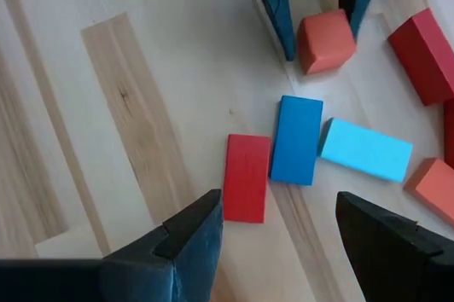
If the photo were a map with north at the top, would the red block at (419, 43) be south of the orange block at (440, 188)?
no

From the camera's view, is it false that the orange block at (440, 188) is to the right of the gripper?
no

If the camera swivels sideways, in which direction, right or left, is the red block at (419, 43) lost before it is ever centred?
left

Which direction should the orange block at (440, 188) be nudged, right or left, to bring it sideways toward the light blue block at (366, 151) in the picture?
left

